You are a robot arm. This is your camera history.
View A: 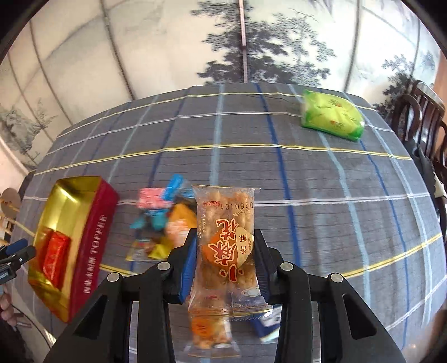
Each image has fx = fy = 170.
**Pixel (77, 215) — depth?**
approx. 0.238 metres

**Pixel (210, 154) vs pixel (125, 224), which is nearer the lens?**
pixel (125, 224)

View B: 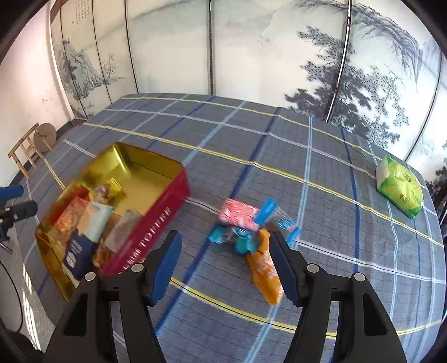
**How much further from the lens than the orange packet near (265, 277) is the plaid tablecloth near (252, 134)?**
approx. 0.206 metres

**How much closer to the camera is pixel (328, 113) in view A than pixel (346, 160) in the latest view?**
0.047 metres

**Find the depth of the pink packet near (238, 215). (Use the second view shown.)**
approx. 0.198 metres

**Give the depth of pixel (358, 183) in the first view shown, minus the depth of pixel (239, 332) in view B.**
0.090 metres

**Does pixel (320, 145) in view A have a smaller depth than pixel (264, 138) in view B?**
yes

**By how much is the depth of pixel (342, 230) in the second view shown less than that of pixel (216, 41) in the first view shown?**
0.221 metres

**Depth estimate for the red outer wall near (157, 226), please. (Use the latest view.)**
approx. 0.194 metres

